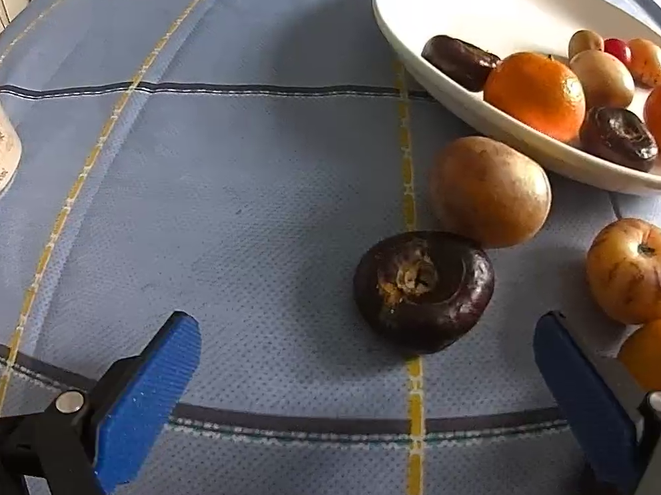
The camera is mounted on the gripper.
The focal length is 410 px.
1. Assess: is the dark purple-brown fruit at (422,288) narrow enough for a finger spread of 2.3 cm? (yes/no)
No
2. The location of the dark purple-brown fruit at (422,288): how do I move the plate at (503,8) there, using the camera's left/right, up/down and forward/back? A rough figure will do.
9 cm left, 18 cm down, 16 cm back
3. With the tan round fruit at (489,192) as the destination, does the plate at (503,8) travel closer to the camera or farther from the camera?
Closer
